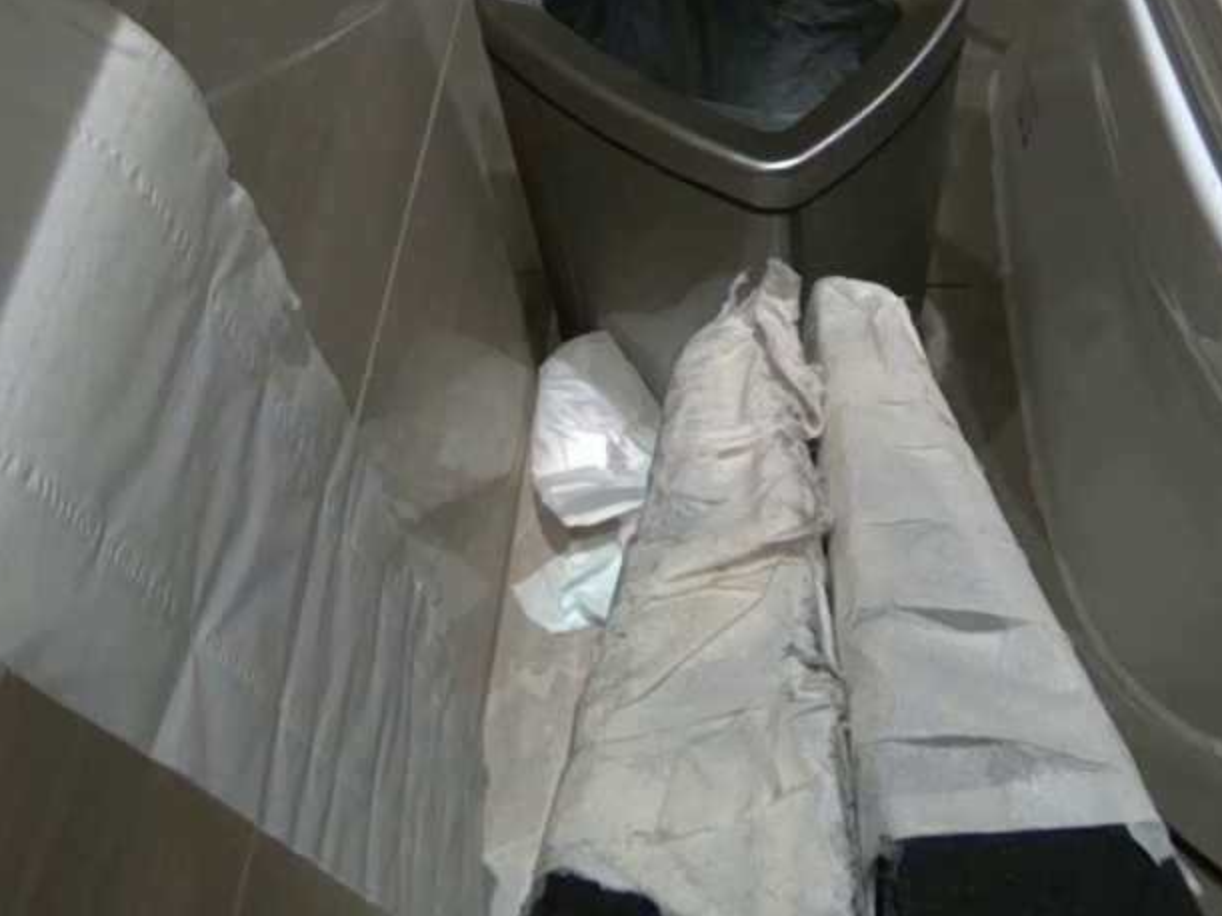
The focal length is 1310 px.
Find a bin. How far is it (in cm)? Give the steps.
Location: (719, 23)
Opposite edges: (517, 158), (960, 36)
Size in the image = √((960 − 517)² + (158 − 36)²) = 459 px
Real size ≈ 24.5 cm
Depth = focal length × real size / size in the image = 1310 × 24.5 / 459 = 69.9 cm
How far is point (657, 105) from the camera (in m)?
0.63
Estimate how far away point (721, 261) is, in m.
0.67
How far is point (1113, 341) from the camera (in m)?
0.69
